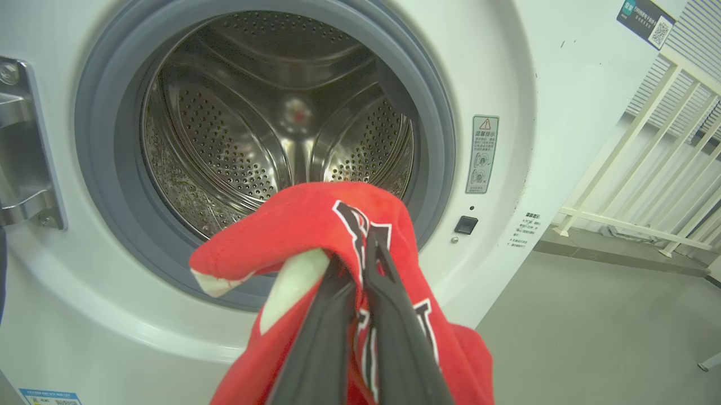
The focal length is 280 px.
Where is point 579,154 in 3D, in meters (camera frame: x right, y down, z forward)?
(0.197, -0.056, 0.241)

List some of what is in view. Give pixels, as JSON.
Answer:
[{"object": "clothes", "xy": [303, 225]}]

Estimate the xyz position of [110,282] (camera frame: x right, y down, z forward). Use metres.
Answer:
(-0.271, 0.071, 0.284)

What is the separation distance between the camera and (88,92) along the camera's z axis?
18.9 cm

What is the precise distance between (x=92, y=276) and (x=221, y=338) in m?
0.156

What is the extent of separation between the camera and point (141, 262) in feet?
0.894

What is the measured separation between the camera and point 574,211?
143.9 cm

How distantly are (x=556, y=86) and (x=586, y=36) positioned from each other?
0.036 metres

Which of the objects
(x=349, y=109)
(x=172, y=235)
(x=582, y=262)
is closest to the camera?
(x=172, y=235)

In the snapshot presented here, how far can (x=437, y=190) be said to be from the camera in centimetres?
27.5

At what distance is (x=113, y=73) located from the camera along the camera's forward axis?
0.187m

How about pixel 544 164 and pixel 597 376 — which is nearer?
pixel 544 164

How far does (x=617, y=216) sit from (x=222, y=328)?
2.053 m

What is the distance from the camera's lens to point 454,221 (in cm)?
29.9

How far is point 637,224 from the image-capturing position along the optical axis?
1.591 metres

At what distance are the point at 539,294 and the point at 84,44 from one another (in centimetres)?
147.3

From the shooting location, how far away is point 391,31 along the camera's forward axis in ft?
0.622

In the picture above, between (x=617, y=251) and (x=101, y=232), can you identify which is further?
(x=617, y=251)
